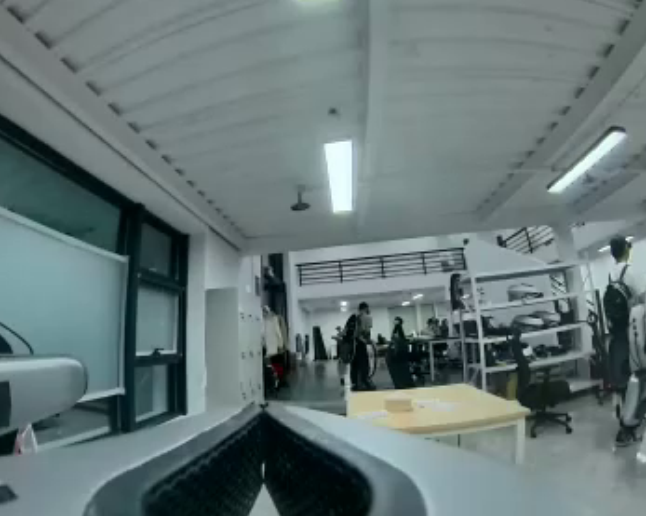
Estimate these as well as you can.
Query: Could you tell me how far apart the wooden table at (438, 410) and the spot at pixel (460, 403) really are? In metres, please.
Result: 0.226 m.
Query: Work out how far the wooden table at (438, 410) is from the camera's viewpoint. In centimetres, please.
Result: 151.3 cm.
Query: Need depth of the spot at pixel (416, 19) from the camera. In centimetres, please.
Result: 131.6 cm.
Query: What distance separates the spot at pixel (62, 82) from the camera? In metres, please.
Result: 1.055 m.
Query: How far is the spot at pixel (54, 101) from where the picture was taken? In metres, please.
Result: 1.074 m.
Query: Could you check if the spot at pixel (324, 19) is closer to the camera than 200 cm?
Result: Yes.
